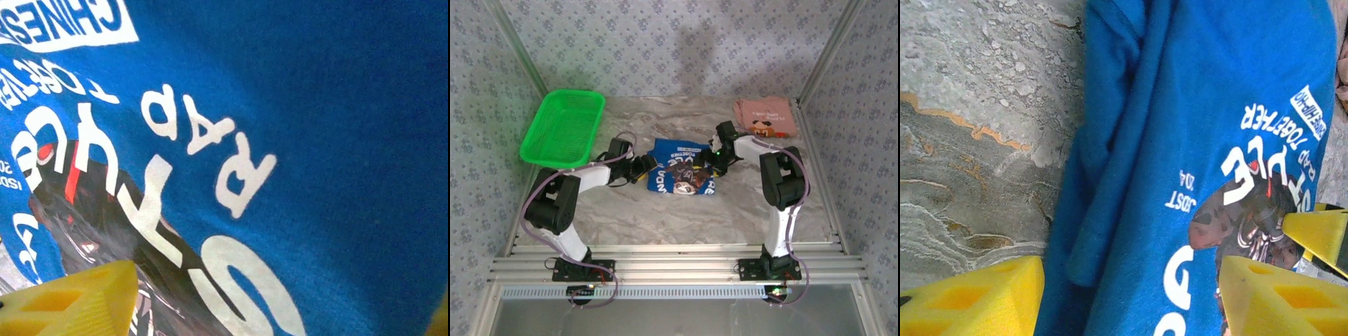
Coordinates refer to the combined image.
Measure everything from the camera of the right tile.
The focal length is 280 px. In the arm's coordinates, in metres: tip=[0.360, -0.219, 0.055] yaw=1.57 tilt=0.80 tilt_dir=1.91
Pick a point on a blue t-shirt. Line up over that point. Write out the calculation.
Blue t-shirt: pixel (1215, 84)
Where the gripper would land: (1101, 254)
Offset right in the picture ~ 0.061 m
Offset up in the picture ~ 0.065 m
Picture right, in the arm's axes = (cos(yaw), sin(yaw)) = (cos(1.57), sin(1.57)) = (0.001, 1.000)
Picture up, in the arm's axes = (-sin(yaw), cos(yaw)) = (-1.000, 0.001)
Move = offset right * picture right + offset up * picture up = 0.061 * (0.001, 1.000) + 0.065 * (-1.000, 0.001) = (-0.065, 0.061) m
Goal = tip + move = (0.360, -0.219) + (-0.065, 0.061) = (0.295, -0.158) m
Length of the move = sqrt((-0.065)**2 + 0.061**2) = 0.089 m
Lined up before moving (within 0.02 m)? 0.089 >= 0.02, so no
